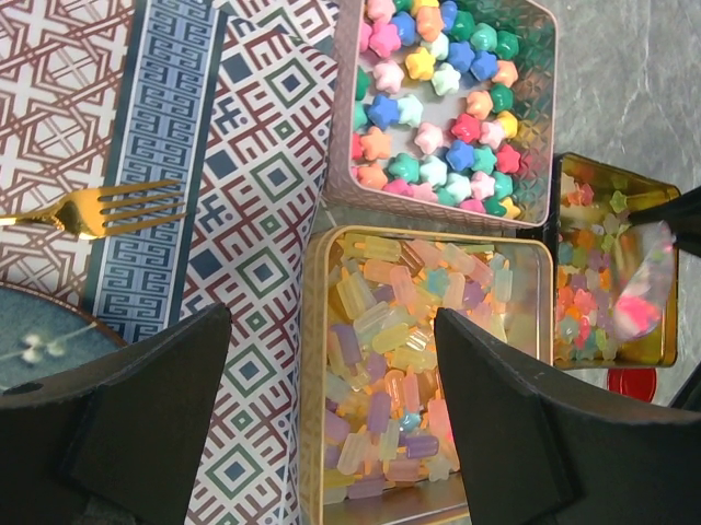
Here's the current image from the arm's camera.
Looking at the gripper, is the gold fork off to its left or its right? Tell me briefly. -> Left, that's it.
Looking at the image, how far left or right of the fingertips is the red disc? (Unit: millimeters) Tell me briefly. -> About 298 mm right.
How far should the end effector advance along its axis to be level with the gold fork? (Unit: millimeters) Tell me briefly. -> Estimated 83 mm.
